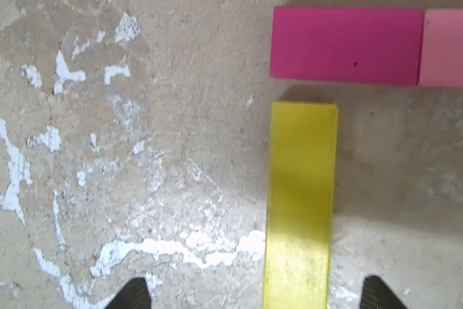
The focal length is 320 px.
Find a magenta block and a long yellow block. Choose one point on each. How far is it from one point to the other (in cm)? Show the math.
Magenta block: pixel (346, 45), depth ≈ 13.2 cm
Long yellow block: pixel (300, 210), depth ≈ 14.0 cm
Offset in the image plane ≈ 6.8 cm
Depth offset = 14.0 − 13.2 = 0.8 cm
Straight-line distance = √(offset in the image plane² + depth offset²) = √(6.8² + 0.8²) = 6.8 cm
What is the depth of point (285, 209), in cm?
14.1
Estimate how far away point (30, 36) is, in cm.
18.0
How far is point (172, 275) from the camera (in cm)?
17.0
